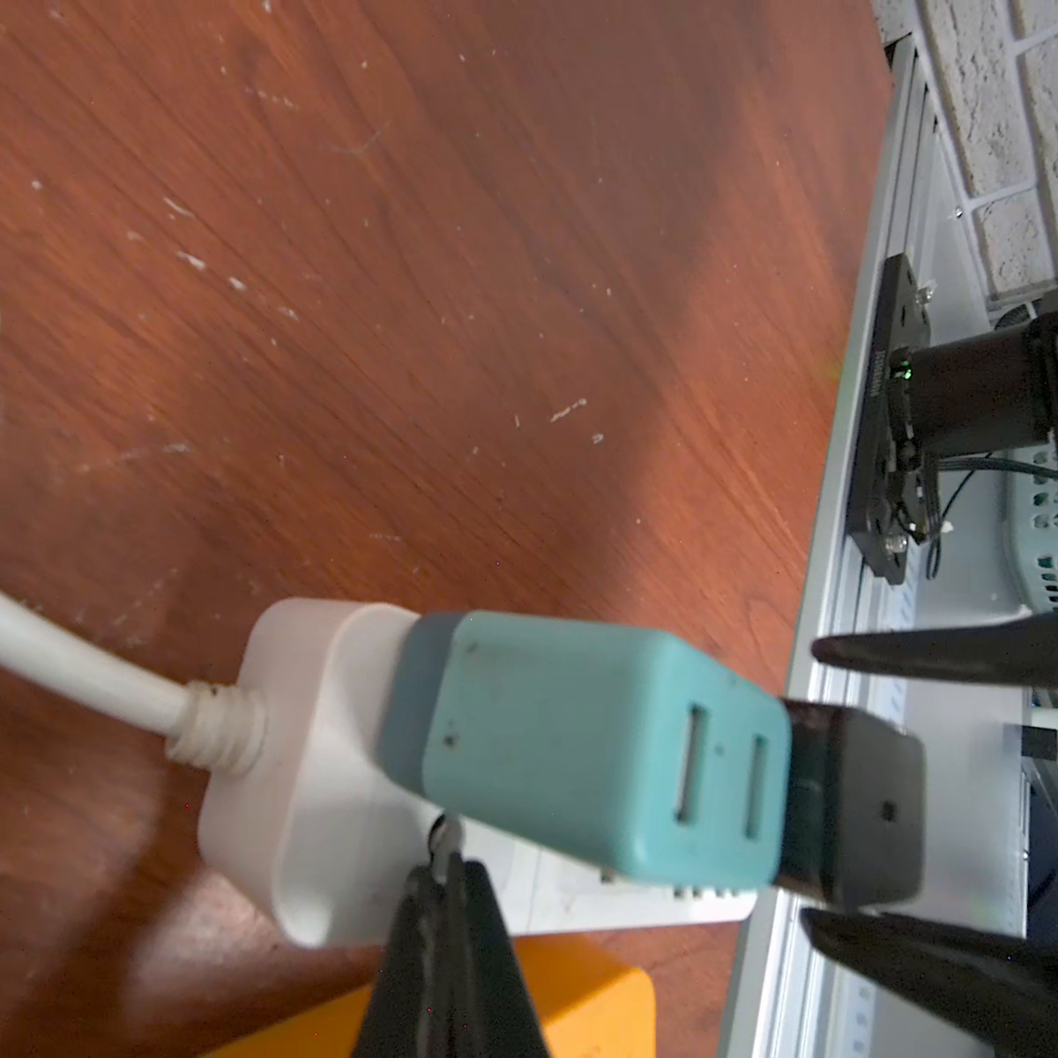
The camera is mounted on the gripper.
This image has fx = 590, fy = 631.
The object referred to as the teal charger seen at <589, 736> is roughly 5.8 centimeters long.
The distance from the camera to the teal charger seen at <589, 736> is 6.7 centimeters.
